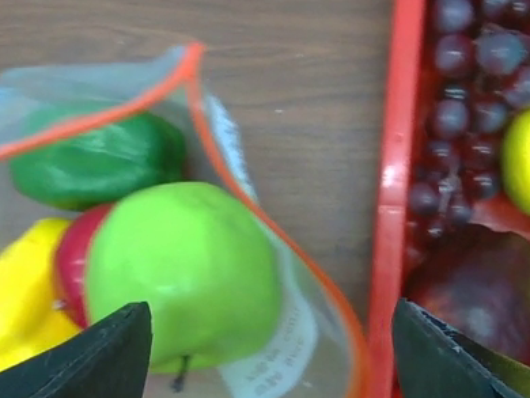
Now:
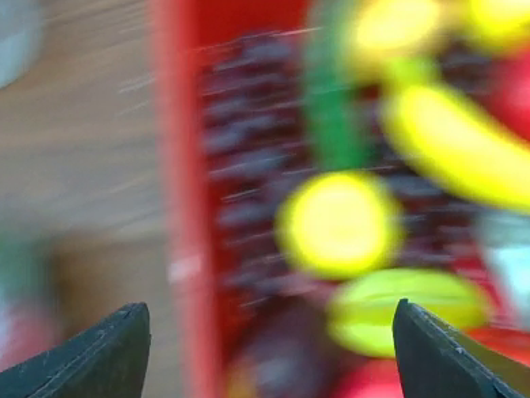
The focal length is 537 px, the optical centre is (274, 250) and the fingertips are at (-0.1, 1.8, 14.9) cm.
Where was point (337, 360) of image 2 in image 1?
out of view
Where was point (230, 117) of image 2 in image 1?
out of view
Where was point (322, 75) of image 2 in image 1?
out of view
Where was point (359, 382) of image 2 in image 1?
out of view
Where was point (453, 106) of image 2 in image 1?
out of view
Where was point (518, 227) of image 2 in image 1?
out of view
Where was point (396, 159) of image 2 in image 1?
out of view
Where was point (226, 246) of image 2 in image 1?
[430, 153]
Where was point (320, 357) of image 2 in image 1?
[523, 316]
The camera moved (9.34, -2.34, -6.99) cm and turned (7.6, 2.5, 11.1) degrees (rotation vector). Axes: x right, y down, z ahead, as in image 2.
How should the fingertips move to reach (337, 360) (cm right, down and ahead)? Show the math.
In image 1: out of view, so can't triangulate
Depth: about 34.0 cm
Right of the camera = (x - centre x) * depth / focal length = (337 - 274) * 34.0 / 537 = 4.0 cm
Down from the camera = (y - centre y) * depth / focal length = (360 - 250) * 34.0 / 537 = 7.0 cm
Offset = (right, down, depth) - fingertips = (4.0, 7.0, 34.0) - (-0.1, 1.8, 14.9) = (4.1, 5.2, 19.1) cm
Between the fingers? no
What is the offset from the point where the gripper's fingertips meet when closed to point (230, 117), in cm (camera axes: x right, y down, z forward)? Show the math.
In image 1: out of view, so can't triangulate
Depth: about 35.1 cm
Right of the camera = (x - centre x) * depth / focal length = (230 - 274) * 35.1 / 537 = -2.9 cm
Down from the camera = (y - centre y) * depth / focal length = (117 - 250) * 35.1 / 537 = -8.7 cm
Offset = (right, down, depth) - fingertips = (-2.9, -8.7, 35.1) - (-0.1, 1.8, 14.9) = (-2.8, -10.5, 20.2) cm
Between the fingers? no
